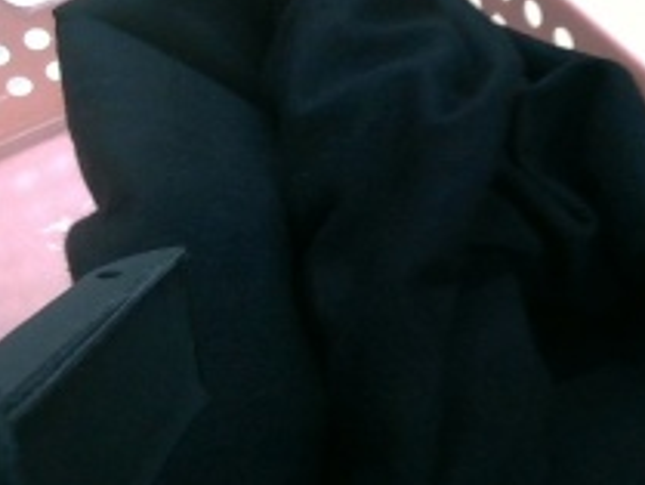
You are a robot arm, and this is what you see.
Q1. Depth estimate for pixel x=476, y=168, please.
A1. 146 millimetres

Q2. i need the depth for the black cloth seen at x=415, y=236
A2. 143 millimetres

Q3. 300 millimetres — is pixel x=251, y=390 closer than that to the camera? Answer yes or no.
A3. yes

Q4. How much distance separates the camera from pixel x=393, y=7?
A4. 168 millimetres

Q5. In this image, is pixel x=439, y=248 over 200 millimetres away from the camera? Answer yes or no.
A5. no

